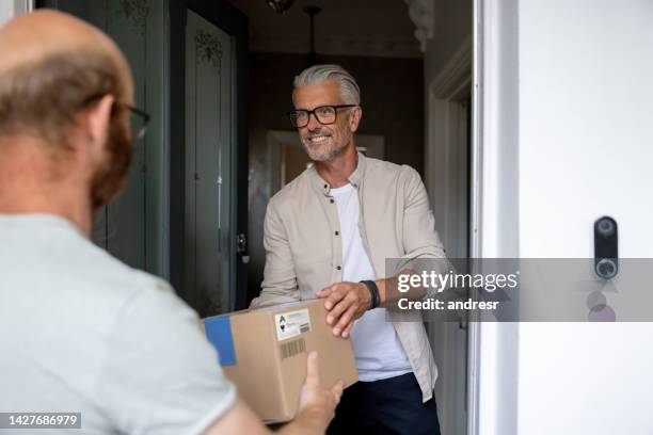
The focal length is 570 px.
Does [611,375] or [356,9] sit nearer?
[611,375]

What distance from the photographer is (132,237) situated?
7.49 feet

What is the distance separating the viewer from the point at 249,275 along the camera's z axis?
5.28 m

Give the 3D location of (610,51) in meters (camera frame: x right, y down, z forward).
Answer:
(0.66, -0.39, 1.33)

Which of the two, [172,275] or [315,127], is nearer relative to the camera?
[315,127]

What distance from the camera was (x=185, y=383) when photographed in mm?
659

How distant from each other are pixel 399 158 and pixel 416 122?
38 centimetres

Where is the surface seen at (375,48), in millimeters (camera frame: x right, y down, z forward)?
(450, -1567, 5297)

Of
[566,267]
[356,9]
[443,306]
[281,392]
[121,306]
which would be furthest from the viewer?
[356,9]

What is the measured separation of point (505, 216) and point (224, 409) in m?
0.94

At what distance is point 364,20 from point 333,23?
276 mm

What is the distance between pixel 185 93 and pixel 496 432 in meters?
1.84

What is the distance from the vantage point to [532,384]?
1339 millimetres

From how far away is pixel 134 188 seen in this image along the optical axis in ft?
7.49

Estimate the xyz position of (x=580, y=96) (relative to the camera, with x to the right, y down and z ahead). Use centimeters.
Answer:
(59, -28, 133)

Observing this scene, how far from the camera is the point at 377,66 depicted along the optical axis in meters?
5.33

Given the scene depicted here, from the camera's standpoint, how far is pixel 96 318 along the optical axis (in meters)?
0.64

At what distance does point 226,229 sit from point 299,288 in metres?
1.07

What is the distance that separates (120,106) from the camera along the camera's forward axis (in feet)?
2.38

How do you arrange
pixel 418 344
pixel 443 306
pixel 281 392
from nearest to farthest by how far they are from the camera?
pixel 281 392 < pixel 418 344 < pixel 443 306

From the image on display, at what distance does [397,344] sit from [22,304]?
1335 millimetres

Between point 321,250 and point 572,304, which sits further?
point 321,250

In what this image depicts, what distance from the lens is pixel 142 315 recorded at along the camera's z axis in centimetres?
65
